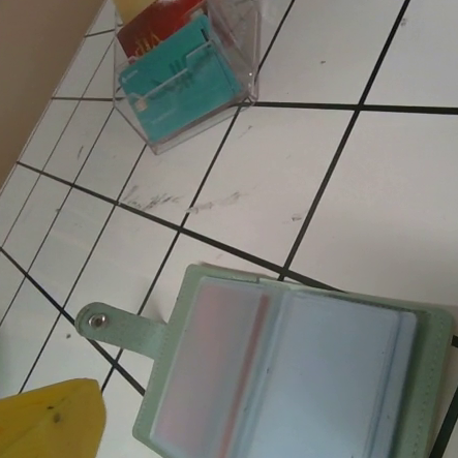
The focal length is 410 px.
Prompt: Are you pointing at the holder at [188, 67] closely enough that the miss is under 0.04m? Yes or no?
Response: no

Prompt: How far left/right must the TCP travel to sit in line with the pale orange credit card at [209, 383]? Tell me briefly.
Response: My estimate is 0.036m to the left.

Prompt: Along the line the hand is pointing, how far ahead of the fingertips does the pale orange credit card at [209, 383] lie? Tell me briefly.
Response: 0.087m from the fingertips.

Prompt: How much approach distance remains between the fingertips and the holder at [188, 67]? Tell me briefly.
Response: Approx. 0.235m.

